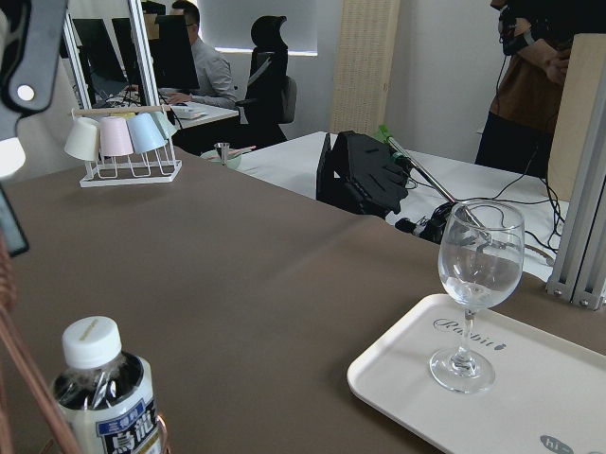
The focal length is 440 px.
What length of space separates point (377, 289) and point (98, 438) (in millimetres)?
446

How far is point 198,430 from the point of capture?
1.447 feet

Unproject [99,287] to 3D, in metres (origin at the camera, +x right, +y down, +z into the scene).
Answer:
(-0.319, 0.096, 0.683)

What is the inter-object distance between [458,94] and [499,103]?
4.110 feet

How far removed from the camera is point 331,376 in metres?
0.495

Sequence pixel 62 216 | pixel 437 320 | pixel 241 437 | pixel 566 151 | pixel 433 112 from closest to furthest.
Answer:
pixel 241 437, pixel 437 320, pixel 62 216, pixel 566 151, pixel 433 112

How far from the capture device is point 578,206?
53.8 cm

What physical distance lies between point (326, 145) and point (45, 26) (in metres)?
1.020

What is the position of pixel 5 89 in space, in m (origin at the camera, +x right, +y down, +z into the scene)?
(-0.091, -0.042, 0.133)

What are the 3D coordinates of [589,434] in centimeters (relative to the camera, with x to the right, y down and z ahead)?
(27.1, 19.9, 41.3)

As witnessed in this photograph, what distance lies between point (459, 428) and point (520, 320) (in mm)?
199

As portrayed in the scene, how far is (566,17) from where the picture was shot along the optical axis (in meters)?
1.143

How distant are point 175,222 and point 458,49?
225.3cm

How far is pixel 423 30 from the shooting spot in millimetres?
2629

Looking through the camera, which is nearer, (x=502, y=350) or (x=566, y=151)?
(x=502, y=350)

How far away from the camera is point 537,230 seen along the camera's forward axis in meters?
0.988

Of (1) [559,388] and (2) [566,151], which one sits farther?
(2) [566,151]

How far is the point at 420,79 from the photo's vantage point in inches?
107.78

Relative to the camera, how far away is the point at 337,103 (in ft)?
9.479

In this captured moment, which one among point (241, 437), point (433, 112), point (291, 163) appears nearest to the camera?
point (241, 437)

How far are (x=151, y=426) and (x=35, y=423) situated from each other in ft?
0.862

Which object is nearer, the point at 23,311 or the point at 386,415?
the point at 386,415

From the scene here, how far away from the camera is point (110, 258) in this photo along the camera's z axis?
760mm
